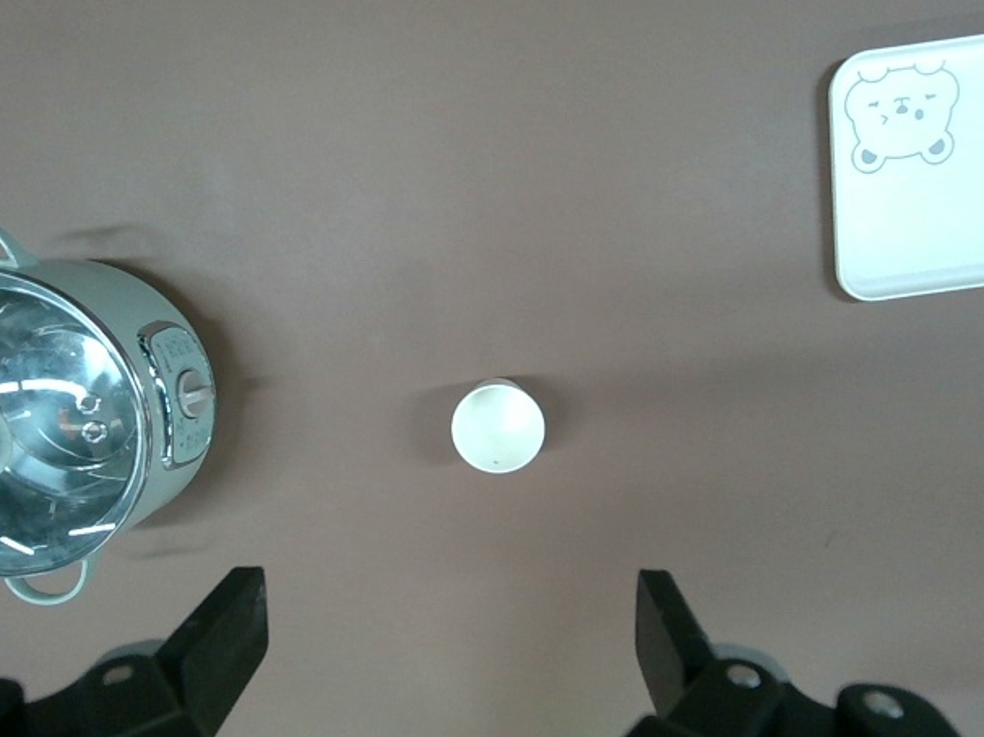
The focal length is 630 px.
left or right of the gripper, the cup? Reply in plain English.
Confirmed: right.
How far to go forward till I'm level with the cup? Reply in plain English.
0.369 meters or so.
